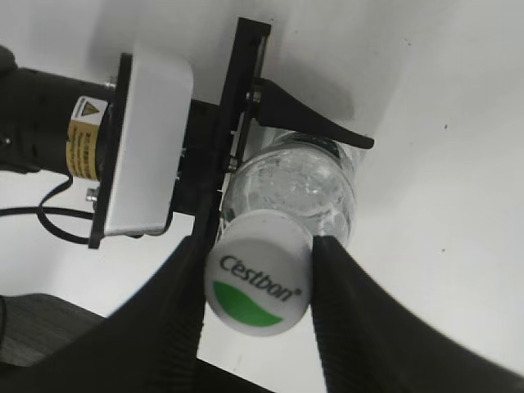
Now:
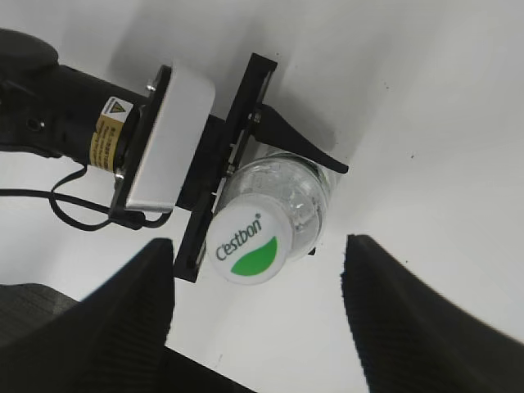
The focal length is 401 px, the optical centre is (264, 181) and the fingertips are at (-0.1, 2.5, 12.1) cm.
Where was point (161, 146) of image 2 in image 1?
[135, 158]
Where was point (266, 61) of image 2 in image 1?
[257, 25]
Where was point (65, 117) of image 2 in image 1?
[30, 129]
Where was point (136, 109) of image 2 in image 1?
[107, 109]
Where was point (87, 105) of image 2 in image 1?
[53, 111]
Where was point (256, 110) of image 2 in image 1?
[254, 87]
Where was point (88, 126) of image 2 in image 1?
[59, 135]
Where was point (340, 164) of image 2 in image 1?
[363, 139]
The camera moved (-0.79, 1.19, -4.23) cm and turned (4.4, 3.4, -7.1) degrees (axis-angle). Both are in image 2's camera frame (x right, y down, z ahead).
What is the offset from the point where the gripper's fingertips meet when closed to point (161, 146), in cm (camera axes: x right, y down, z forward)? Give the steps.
Same point in image 1: (135, 158)
Lens distortion: small
With the camera's turn undone = (135, 158) rotated by (-4.4, -3.4, 7.1) degrees = (111, 171)
Parallax in x = 111 − 161 = -50 px
Pixels from centre = 111 − 264 = -153 px
Depth = (focal length × move right − pixels from centre × move ahead) ÷ parallax = (401 × (-0.79) − (-153) × (-4.23)) ÷ (-50) = (-316.79 − 647.19) ÷ (-50) = -963.98 ÷ (-50) = 19.3 cm
Right of the camera = (x − centre x) × depth ÷ focal length = (161 − 264) × 19.3 ÷ 401 = -5.0 cm
Down from the camera = (y − centre y) × depth ÷ focal length = (146 − 181) × 19.3 ÷ 401 = -1.7 cm
From the fingertips = (right, down, depth) − fingertips = (-5.0, -1.7, 19.3) − (-0.1, 2.5, 12.1) = (-4.9, -4.2, 7.2) cm
Between the fingers? no
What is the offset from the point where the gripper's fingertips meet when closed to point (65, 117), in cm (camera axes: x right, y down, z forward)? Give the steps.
Same point in image 1: (30, 129)
Lens distortion: small
With the camera's turn undone = (30, 129) rotated by (-4.4, -3.4, 7.1) degrees = (6, 128)
Parallax in x = 6 − 65 = -59 px
Pixels from centre = 6 − 264 = -258 px
Depth = (focal length × move right − pixels from centre × move ahead) ÷ parallax = (401 × (-0.79) − (-258) × (-4.23)) ÷ (-59) = (-316.79 − 1091.34) ÷ (-59) = -1408.13 ÷ (-59) = 23.9 cm
Right of the camera ≈ -11.7 cm
Down from the camera ≈ -3.8 cm
From the fingertips = (right, down, depth) − fingertips = (-11.7, -3.8, 23.9) − (-0.1, 2.5, 12.1) = (-11.6, -6.3, 11.8) cm
Between the fingers? no
